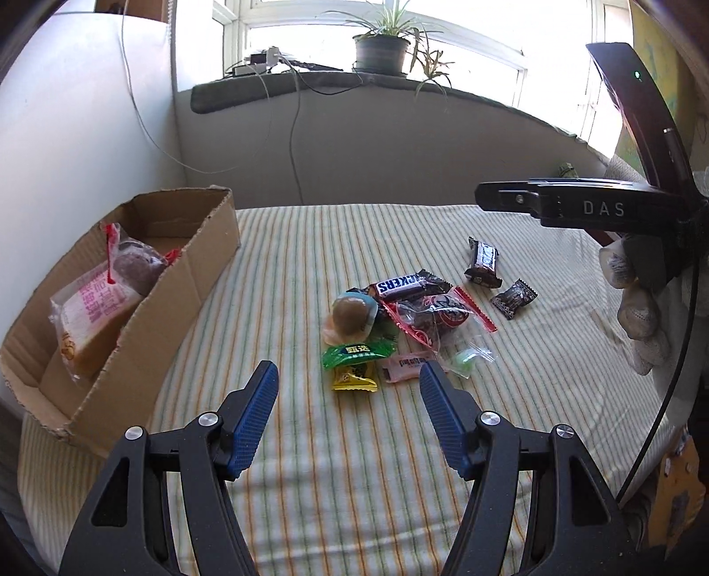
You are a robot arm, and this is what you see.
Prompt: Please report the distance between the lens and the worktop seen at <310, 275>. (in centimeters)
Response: Roughly 24.6cm

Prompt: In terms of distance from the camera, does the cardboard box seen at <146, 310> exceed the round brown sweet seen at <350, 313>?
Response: No

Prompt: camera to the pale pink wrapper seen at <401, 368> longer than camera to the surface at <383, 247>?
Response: No

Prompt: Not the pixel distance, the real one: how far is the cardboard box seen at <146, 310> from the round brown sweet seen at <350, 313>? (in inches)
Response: Roughly 5.4in

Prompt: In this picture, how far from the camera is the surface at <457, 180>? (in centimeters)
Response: Roughly 69.7cm

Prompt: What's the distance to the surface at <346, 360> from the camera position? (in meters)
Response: Roughly 0.167m

